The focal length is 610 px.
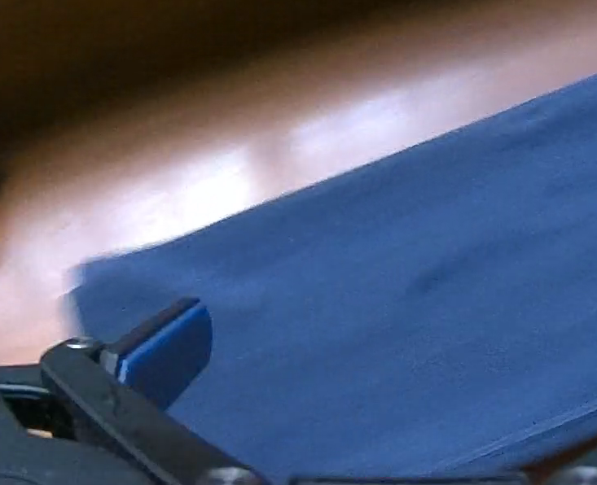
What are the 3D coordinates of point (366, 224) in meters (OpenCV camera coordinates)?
(0.025, -0.007, 0.221)

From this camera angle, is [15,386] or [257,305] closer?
[15,386]

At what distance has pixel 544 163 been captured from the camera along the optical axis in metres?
0.227

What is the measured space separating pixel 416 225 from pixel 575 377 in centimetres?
8.1

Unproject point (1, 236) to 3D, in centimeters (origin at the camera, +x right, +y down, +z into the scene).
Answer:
(-13.2, 0.2, 24.4)

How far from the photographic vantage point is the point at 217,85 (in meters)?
0.281

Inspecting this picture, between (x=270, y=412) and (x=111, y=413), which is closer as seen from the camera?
(x=111, y=413)

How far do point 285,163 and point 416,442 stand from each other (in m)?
0.127

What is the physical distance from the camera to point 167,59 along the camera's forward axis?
288 mm

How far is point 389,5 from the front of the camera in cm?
30.4

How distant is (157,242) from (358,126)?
0.099 m

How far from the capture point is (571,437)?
0.537ft

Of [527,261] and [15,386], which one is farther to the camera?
[527,261]

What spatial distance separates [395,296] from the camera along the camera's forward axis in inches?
8.07

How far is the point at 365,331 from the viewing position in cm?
19.9

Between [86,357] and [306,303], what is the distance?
0.118 m

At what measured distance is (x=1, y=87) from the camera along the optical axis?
0.261 metres

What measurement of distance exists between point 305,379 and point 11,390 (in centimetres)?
11.3

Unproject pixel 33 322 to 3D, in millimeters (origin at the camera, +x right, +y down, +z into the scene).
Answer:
(-105, 34, 220)

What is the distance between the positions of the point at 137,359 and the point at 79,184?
0.564 ft

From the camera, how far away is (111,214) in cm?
24.5
